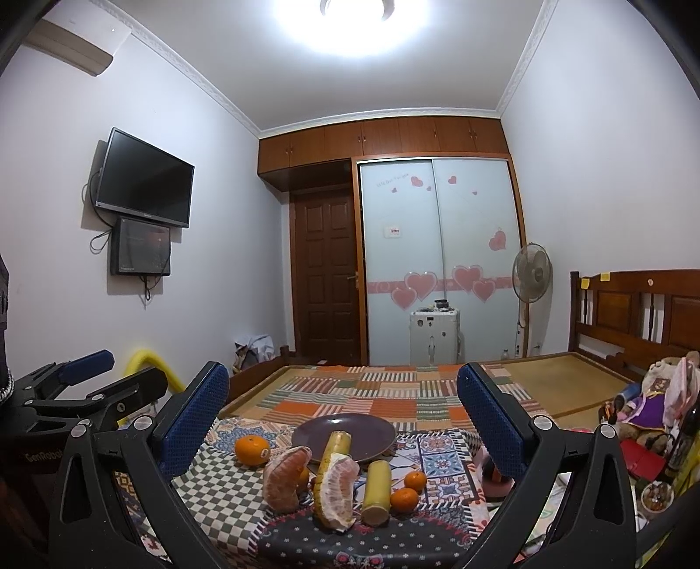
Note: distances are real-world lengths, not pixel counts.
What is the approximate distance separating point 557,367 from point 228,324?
2334mm

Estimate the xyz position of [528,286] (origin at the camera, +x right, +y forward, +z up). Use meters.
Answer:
(1.318, 1.588, 0.031)

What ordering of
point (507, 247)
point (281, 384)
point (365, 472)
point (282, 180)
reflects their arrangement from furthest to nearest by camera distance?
1. point (282, 180)
2. point (507, 247)
3. point (281, 384)
4. point (365, 472)

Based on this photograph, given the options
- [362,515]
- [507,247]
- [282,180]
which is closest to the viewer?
[362,515]

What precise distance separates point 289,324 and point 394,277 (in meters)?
1.500

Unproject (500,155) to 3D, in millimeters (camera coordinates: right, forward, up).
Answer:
(1525, 2043, 1305)

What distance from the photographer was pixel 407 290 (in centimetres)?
233.0

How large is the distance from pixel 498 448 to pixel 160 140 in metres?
1.985

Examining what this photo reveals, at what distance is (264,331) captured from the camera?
2.688 m

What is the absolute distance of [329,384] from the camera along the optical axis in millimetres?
1298

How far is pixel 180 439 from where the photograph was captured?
0.218 ft

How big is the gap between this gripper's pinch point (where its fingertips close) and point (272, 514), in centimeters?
30.9

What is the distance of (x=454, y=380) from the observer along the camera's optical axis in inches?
48.00

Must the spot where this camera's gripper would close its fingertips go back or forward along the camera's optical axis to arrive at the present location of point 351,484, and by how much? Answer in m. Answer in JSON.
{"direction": "forward", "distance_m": 0.165}

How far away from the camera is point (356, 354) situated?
302.5cm

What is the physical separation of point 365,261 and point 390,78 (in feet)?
5.518

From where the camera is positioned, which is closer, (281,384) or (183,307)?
(281,384)

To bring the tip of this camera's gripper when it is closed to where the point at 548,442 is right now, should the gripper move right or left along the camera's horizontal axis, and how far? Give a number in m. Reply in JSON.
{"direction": "right", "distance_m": 0.058}

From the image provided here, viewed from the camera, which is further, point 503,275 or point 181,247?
point 503,275

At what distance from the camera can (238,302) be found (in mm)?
2248

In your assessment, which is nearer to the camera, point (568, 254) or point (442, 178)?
point (568, 254)

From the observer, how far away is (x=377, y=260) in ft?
7.864

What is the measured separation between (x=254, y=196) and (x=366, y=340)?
5.910 feet

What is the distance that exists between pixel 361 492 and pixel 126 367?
1.382 meters

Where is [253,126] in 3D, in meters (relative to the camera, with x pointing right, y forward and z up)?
(-0.931, 2.367, 1.733)

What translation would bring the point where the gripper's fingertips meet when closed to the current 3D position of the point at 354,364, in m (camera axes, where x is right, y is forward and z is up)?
(0.143, 2.870, -0.797)

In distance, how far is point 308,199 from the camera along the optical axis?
10.417 feet
